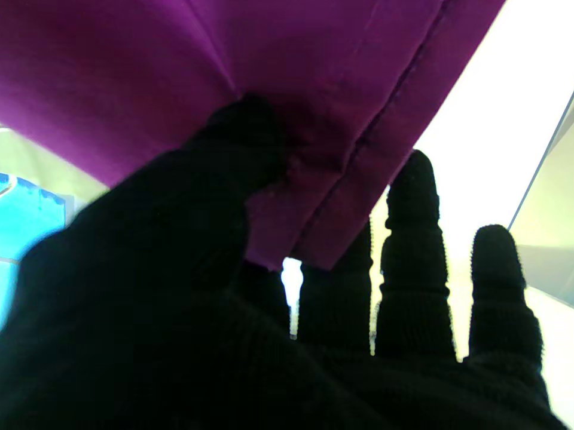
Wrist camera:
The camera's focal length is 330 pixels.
Along the viewing direction, how far away is the spot at pixel (x=412, y=276)? Answer: 11.3 centimetres.
the depth at the spot at pixel (x=562, y=392)? Answer: It's 50.6 centimetres away.
Is the spot at pixel (x=467, y=227) further away from the camera than the spot at pixel (x=552, y=58)? Answer yes or no. Answer: yes
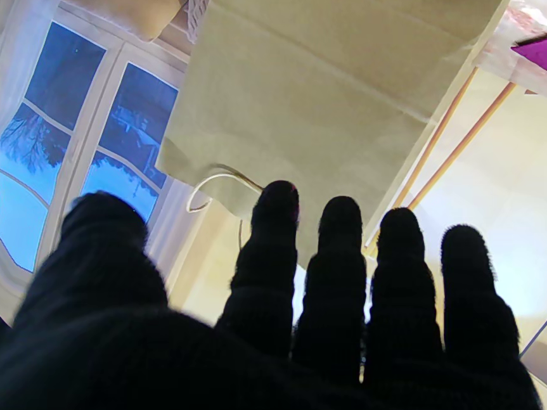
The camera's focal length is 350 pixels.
Along the viewing direction, how far away is the spot at pixel (x=111, y=6)? Answer: 88.2 centimetres.
the depth at the spot at pixel (x=473, y=215)? Answer: It's 58.8 centimetres away.
Is the spot at pixel (x=514, y=291) further away from the camera than the spot at pixel (x=353, y=94)? Answer yes or no. Answer: yes
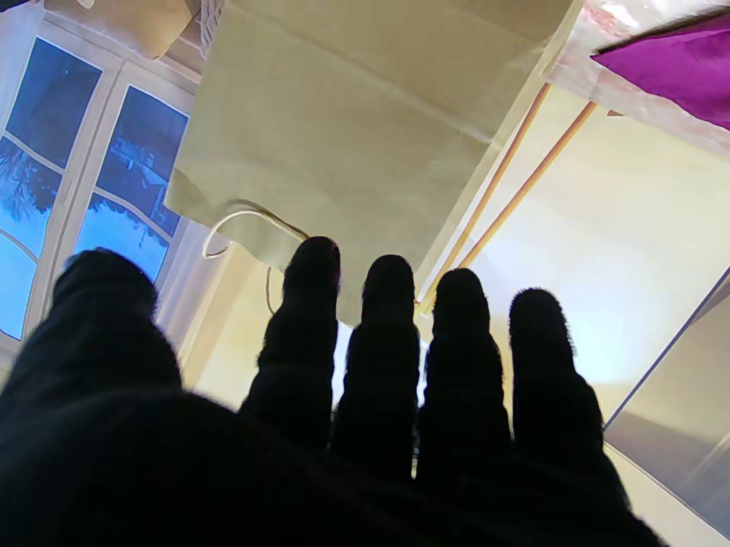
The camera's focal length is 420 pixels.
Along the viewing direction, how far away is the spot at pixel (x=679, y=203)? Answer: 56.5 centimetres.
the depth at the spot at pixel (x=40, y=92)? Answer: It's 86.5 centimetres away.
Is the spot at pixel (x=499, y=223) further away from the camera than the spot at pixel (x=686, y=81)? Answer yes or no. Answer: yes
